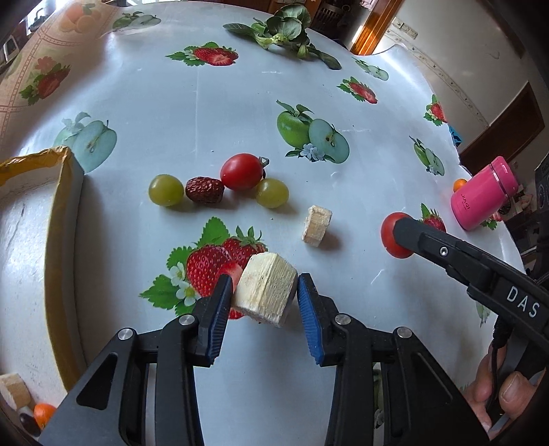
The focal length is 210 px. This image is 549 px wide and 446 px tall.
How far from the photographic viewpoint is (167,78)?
175mm

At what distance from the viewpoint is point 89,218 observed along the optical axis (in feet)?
0.418

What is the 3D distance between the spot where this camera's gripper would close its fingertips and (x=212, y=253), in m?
0.042

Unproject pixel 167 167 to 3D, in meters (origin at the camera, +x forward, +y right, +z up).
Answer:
(0.159, -0.081, 0.048)

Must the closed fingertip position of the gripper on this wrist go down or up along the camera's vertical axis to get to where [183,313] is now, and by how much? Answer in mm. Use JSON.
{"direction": "down", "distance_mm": 24}

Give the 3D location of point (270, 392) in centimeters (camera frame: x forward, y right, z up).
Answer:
(11.1, 0.4, -11.4)

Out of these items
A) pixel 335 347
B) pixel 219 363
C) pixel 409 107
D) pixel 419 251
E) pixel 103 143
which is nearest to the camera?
pixel 335 347

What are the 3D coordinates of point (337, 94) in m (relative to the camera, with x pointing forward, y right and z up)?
(0.259, 0.110, 0.195)

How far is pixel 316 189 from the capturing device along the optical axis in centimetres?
18.9

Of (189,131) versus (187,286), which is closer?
(187,286)

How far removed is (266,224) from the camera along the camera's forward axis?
165 millimetres

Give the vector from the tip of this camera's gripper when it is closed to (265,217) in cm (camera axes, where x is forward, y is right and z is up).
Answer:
(3.6, 0.1, 4.1)

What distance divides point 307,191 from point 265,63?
7.88 inches

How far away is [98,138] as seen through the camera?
5.74 inches

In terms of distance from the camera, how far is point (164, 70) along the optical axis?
6.91 inches

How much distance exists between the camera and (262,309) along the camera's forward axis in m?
0.100

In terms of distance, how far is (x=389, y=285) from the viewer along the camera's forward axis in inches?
6.42

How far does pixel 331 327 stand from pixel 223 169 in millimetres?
128

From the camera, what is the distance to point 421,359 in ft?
0.156

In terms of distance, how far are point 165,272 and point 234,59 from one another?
0.867 feet

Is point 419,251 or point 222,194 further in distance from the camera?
point 222,194

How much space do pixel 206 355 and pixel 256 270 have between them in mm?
55

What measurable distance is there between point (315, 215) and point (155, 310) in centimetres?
12.9

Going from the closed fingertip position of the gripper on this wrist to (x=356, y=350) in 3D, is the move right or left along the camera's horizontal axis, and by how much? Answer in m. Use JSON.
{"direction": "right", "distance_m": 0.032}

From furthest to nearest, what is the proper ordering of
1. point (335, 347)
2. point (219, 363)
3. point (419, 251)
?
point (219, 363) > point (419, 251) > point (335, 347)

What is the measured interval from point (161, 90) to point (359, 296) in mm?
276
